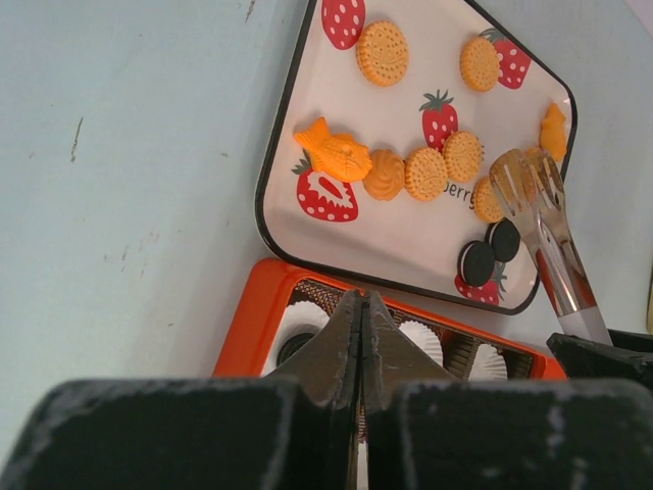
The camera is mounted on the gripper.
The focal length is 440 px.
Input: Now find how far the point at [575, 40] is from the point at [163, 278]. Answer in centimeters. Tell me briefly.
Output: distance from the point at [163, 278] to the point at [575, 40] is roughly 51.3 cm
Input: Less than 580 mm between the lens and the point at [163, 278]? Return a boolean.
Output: true
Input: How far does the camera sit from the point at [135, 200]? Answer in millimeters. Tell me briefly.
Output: The camera is separated from the point at [135, 200] by 277 mm.
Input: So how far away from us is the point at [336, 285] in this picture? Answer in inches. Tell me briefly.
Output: The point at [336, 285] has a depth from the camera of 11.8 in.
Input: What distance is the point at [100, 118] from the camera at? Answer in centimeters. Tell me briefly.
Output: The distance between the lens and the point at [100, 118] is 26.2 cm.
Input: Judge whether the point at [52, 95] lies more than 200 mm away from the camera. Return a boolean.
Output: true
